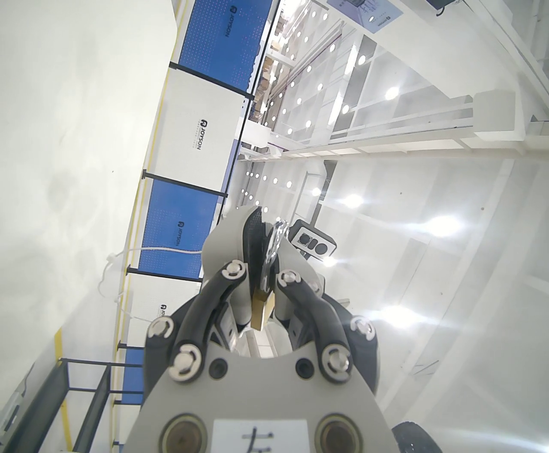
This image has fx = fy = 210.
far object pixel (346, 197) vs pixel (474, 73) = pixel (346, 197)
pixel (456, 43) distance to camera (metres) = 2.48
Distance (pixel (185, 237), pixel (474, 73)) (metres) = 5.19
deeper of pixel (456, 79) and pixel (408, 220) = pixel (408, 220)
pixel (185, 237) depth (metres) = 3.11
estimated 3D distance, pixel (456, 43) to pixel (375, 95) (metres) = 4.51
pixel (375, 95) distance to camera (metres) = 6.52
